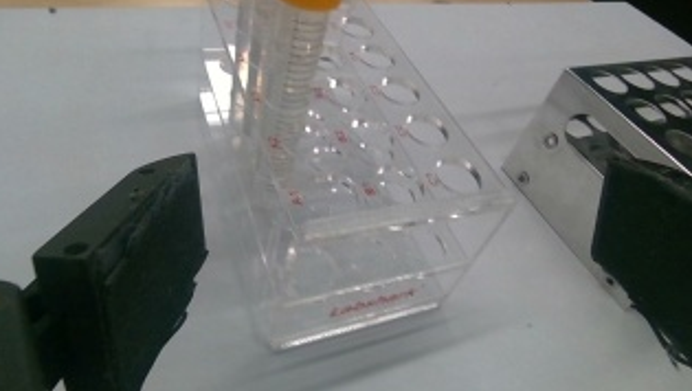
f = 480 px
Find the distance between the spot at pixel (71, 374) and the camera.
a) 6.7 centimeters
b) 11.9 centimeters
a
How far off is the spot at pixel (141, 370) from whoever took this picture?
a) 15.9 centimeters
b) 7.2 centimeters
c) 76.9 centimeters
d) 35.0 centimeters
b
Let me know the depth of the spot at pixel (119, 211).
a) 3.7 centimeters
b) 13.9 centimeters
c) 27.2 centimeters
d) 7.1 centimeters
d
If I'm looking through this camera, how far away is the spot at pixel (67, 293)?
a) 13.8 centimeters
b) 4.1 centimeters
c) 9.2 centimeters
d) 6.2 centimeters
d
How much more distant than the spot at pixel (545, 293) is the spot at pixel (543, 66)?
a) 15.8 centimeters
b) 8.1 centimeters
a
